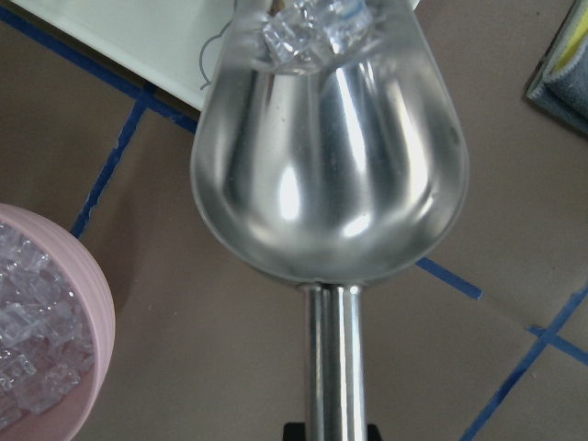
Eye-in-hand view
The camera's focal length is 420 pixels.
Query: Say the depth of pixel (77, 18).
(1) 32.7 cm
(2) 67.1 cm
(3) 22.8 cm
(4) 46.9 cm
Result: (1)
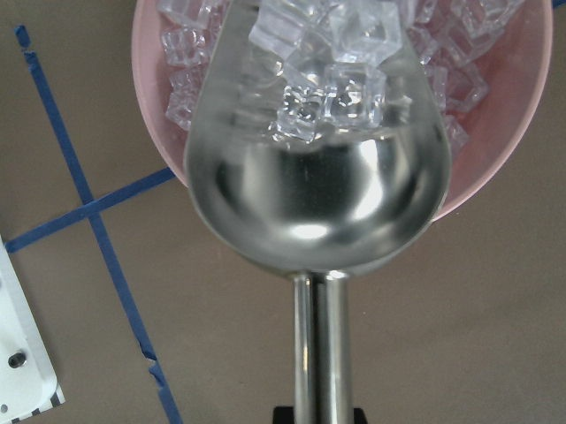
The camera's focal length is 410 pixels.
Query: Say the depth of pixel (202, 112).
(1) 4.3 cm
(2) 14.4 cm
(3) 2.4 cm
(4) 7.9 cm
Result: (2)
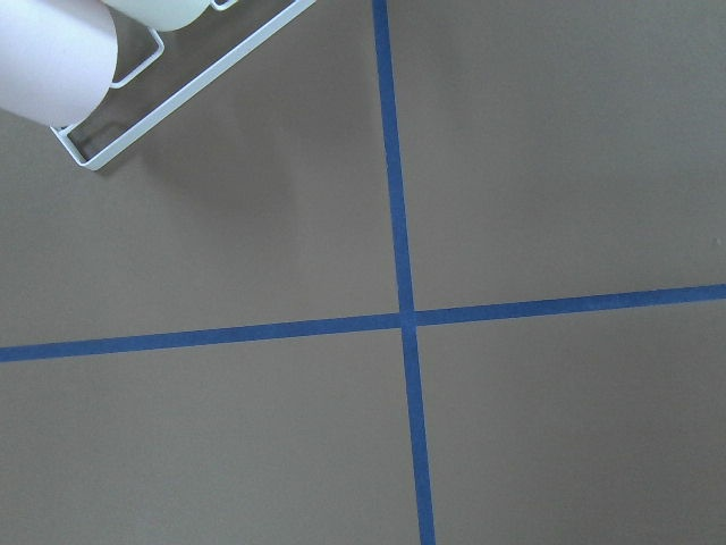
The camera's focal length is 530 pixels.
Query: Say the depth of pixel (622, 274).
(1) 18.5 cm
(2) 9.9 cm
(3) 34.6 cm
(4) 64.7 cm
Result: (3)
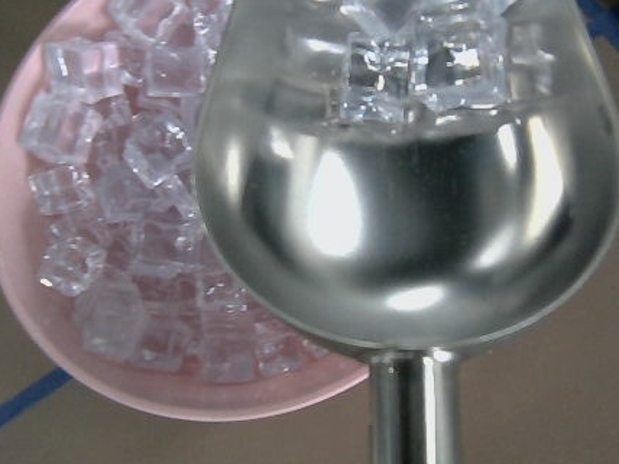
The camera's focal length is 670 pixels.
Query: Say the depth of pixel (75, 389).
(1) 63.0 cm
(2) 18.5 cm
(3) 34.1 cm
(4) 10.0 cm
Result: (3)
